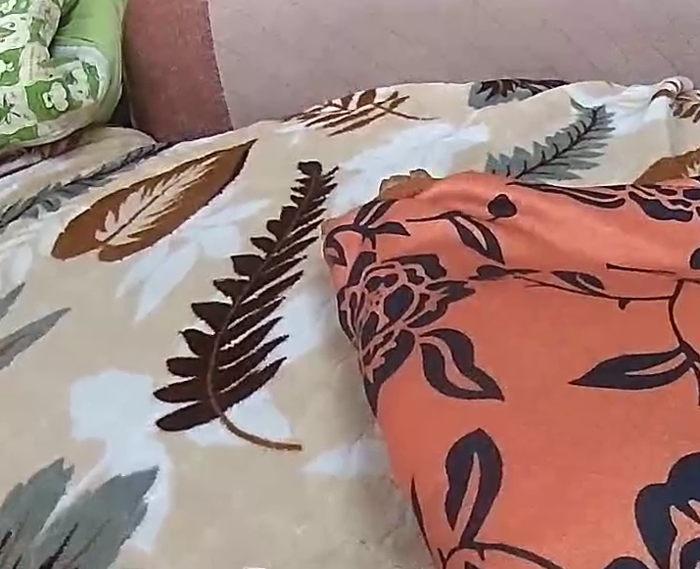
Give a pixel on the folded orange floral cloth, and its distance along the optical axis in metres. (675, 431), 0.12 m
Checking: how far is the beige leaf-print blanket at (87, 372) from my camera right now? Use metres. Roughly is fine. 0.27 m
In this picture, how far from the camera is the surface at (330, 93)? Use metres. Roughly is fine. 0.55 m
